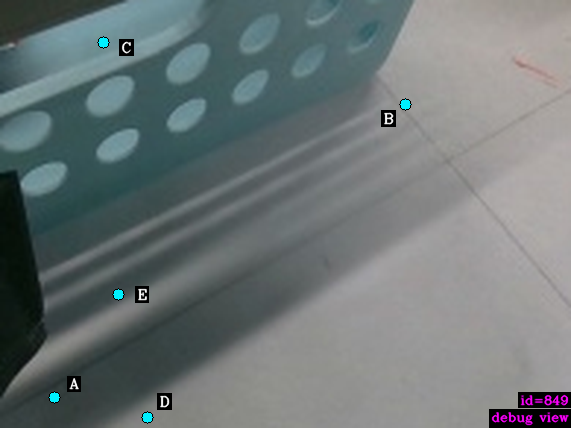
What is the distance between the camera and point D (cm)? 12.1 centimetres
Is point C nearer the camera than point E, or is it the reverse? point E
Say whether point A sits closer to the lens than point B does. yes
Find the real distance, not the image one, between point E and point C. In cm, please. 6.5 centimetres
